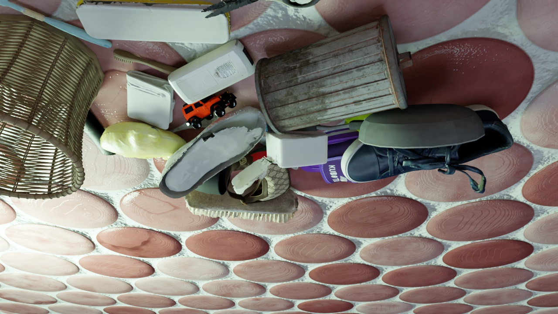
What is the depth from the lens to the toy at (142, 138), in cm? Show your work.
Edges: (100, 136), (185, 143)
True size parallel to the image plane ≈ 16.7 cm
Apparent size = √((185 − 100)² + (143 − 136)²) = 85 px
Focal length ≈ 400 px
Depth = focal length × true size ÷ apparent size = 400 × 16.7 ÷ 85 = 78.6 cm
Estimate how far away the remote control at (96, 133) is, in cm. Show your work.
Edges: (86, 117), (114, 154)
True size parallel to the image plane ≈ 9.2 cm
Apparent size = √((114 − 86)² + (154 − 117)²) = 46 px
Depth = focal length × true size ÷ apparent size = 400 × 9.2 ÷ 46 = 80.0 cm
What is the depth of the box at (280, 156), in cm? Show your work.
Edges: (231, 179), (327, 144)
True size parallel to the image plane ≈ 18.5 cm
Apparent size = √((327 − 231)² + (179 − 144)²) = 102 px
Depth = focal length × true size ÷ apparent size = 400 × 18.5 ÷ 102 = 72.5 cm
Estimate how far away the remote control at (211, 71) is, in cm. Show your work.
Edges: (174, 91), (248, 54)
True size parallel to the image plane ≈ 13.2 cm
Apparent size = √((248 − 174)² + (91 − 54)²) = 83 px
Depth = focal length × true size ÷ apparent size = 400 × 13.2 ÷ 83 = 63.6 cm
